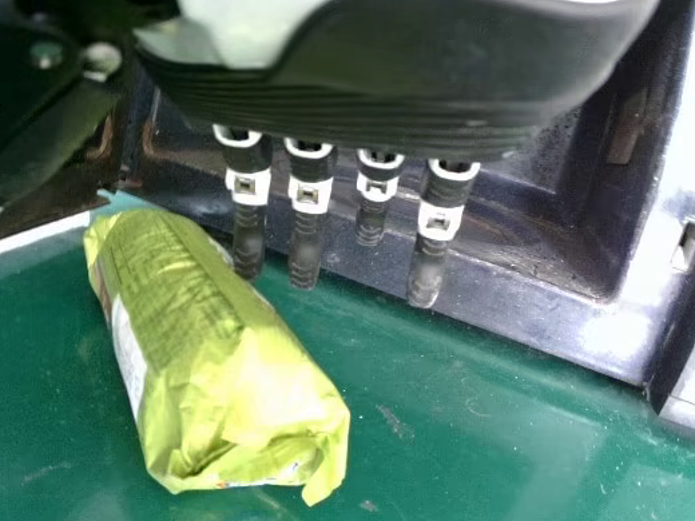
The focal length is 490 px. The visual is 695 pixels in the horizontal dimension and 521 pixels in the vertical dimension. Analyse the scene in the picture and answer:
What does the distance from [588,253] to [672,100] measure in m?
0.145

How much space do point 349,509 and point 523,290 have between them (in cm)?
15.7

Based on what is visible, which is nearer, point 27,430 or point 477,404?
point 27,430

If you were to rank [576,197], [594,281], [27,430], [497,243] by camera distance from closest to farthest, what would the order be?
[27,430], [594,281], [497,243], [576,197]

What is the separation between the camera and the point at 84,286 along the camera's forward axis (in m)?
0.213

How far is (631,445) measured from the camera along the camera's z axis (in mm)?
192

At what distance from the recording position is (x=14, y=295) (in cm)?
18.7

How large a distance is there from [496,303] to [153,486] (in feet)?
0.629

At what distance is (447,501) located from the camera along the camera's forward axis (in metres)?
0.147

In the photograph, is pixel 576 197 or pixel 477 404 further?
pixel 576 197

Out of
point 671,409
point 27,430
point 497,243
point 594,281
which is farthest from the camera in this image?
point 497,243

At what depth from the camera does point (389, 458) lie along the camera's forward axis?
0.161m

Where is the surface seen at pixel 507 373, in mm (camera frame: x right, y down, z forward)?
(80, 57, 234)

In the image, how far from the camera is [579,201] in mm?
475

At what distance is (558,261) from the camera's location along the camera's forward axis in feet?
0.982

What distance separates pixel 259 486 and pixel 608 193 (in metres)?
0.333

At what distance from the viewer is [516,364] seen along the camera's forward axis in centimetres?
24.5

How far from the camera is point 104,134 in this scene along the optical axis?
0.911 feet

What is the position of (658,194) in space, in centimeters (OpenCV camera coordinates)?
(15.4, -3.2, 21.2)

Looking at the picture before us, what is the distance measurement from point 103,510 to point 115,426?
0.034 m

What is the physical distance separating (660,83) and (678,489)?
226 mm

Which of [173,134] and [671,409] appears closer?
[671,409]

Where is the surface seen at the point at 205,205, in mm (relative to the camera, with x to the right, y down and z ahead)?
(-91, -35, 303)
